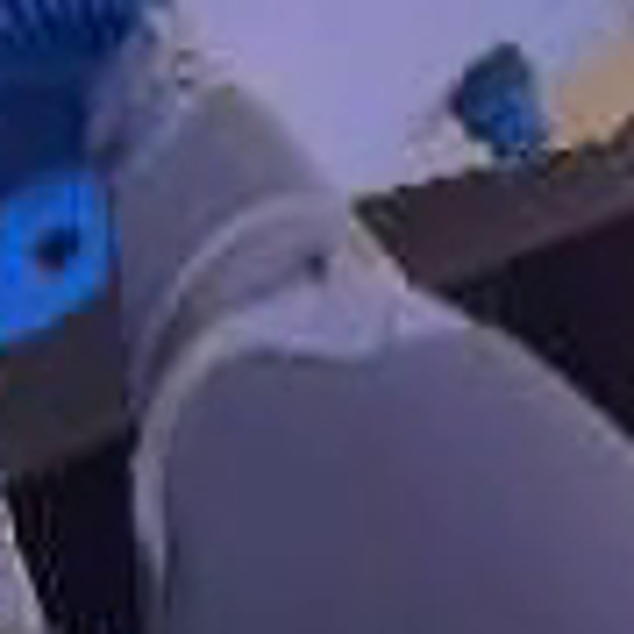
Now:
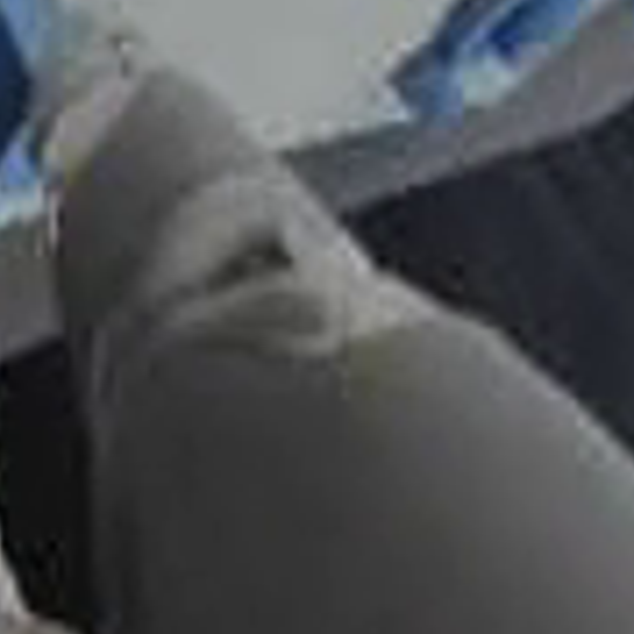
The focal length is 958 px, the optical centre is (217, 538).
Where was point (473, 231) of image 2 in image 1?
[622, 298]
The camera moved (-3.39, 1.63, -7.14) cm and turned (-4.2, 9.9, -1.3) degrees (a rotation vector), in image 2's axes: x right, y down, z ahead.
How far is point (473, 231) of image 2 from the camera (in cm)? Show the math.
Same point in image 1: (622, 298)
Lens distortion: too large to triangulate
Estimated depth ≈ 139.3 cm
